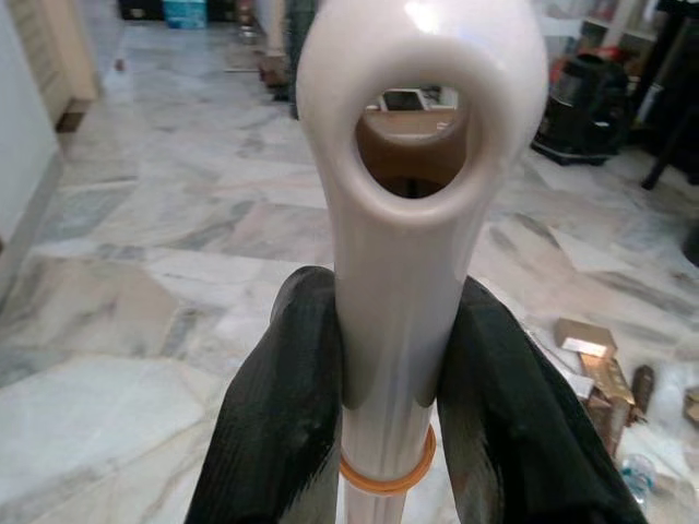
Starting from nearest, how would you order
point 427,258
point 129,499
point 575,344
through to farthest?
point 427,258
point 129,499
point 575,344

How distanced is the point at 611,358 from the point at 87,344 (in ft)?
3.88

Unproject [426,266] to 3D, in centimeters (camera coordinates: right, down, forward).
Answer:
(0.9, 0.1, 6.1)

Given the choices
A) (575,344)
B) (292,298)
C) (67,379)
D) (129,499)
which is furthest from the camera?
(575,344)

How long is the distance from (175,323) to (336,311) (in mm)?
1040

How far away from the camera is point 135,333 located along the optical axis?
98.5cm

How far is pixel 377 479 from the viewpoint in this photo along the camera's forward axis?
101 mm

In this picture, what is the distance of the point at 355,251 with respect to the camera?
0.209 feet

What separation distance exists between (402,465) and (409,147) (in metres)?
0.07

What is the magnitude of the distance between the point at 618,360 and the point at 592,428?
1.19 metres

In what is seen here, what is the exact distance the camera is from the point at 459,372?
73 mm

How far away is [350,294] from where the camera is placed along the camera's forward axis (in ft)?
0.23

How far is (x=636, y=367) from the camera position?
1.05 metres

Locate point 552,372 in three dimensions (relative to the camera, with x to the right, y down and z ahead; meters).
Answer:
(0.029, 0.017, 0.065)

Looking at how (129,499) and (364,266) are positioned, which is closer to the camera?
(364,266)

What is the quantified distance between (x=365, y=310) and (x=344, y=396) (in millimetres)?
27

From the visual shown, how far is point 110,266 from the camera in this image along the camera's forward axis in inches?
45.22

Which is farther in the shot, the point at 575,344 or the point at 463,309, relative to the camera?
the point at 575,344

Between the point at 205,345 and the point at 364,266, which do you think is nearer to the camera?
the point at 364,266

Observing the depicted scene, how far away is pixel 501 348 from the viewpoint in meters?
0.07

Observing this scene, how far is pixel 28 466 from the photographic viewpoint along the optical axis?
30.01 inches

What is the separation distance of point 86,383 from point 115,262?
0.39 meters

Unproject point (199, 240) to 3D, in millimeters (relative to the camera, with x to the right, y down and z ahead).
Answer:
(-458, -60, 1268)
